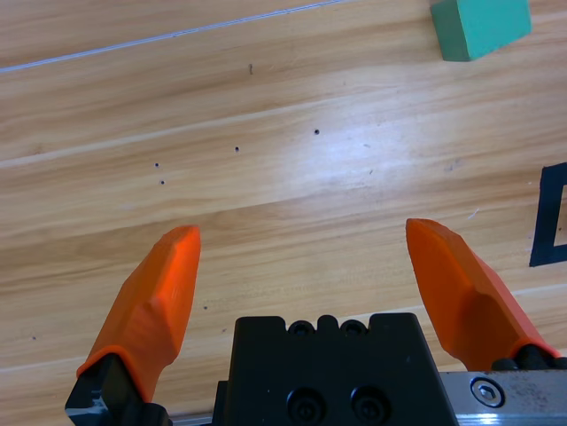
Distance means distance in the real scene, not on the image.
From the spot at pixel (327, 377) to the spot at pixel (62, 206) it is 32.0 centimeters.
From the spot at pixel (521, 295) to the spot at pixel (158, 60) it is 40.5 centimeters.
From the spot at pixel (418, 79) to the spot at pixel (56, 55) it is 27.6 centimeters.
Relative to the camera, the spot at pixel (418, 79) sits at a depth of 26.9 centimeters.
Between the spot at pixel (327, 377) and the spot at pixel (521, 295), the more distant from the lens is the spot at pixel (521, 295).
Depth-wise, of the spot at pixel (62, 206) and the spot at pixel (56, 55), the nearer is the spot at pixel (56, 55).
